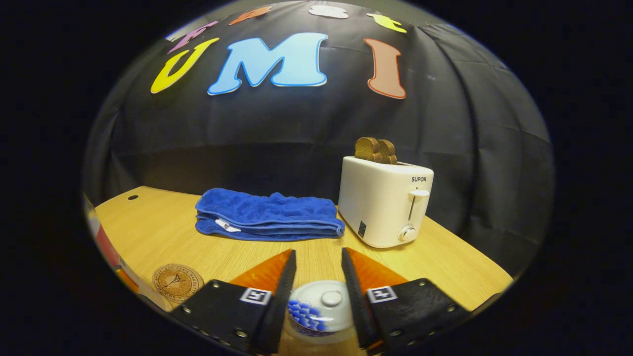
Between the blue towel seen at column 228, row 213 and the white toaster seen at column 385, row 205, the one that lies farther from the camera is the blue towel.
